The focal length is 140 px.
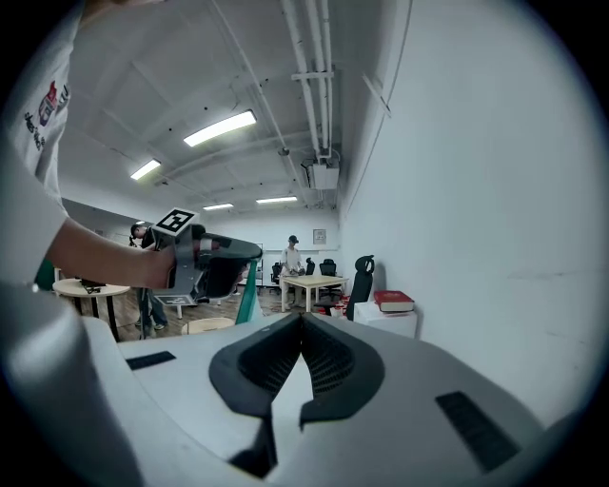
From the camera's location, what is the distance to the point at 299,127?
228.6 cm

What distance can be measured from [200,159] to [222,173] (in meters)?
0.757

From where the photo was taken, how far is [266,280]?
5167mm

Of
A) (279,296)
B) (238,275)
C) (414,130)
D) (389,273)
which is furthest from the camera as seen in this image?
(279,296)

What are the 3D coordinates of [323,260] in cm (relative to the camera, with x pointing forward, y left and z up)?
(496.2, -73.0, -59.2)

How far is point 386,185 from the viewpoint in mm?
972

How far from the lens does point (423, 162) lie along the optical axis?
50.0cm

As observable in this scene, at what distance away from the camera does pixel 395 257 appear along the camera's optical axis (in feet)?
2.959

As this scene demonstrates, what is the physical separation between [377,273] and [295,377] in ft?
3.896

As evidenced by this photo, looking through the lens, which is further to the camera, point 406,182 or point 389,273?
point 389,273

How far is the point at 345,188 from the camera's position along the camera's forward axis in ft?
10.205

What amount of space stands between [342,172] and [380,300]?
312.6cm

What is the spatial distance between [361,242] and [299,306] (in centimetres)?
210.4

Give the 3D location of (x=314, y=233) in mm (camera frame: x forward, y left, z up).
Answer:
(5068, -437, 348)

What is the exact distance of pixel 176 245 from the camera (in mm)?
184

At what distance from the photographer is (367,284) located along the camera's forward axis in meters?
1.007

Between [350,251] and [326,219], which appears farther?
[326,219]
